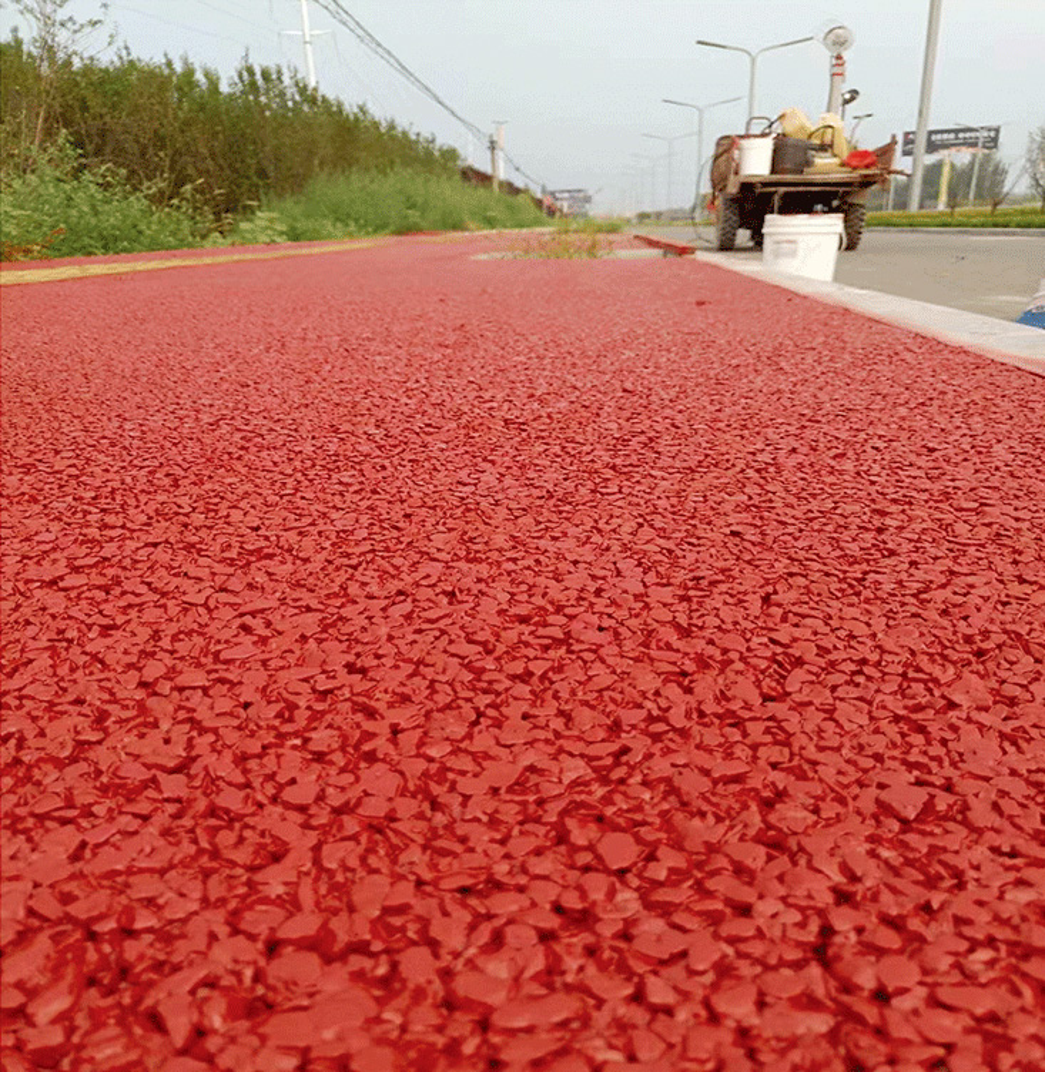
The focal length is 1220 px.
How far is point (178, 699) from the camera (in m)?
2.030
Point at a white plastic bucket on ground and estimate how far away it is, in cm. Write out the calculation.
Position in the image: (803, 244)
Edge pixels: (763, 245), (844, 241)
Apparent size = √((844 − 763)² + (245 − 241)²) = 81 px
Real size ≈ 29.0 cm
Distance from the camera = focal length × real size / apparent size = 1220 × 29.0 / 81 = 436.8 cm
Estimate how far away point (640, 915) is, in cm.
190.1
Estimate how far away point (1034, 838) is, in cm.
192.9
